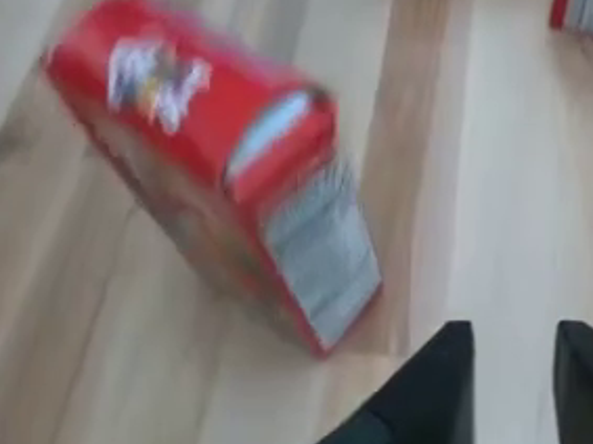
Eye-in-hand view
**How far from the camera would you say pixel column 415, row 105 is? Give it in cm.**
I'd say 32.8 centimetres.

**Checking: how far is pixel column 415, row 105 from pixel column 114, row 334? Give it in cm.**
Approximately 16.7 centimetres.

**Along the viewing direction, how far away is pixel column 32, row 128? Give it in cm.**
Roughly 35.9 centimetres.

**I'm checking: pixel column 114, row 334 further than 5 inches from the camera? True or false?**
True.

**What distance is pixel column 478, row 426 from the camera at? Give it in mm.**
I'd estimate 245 millimetres.

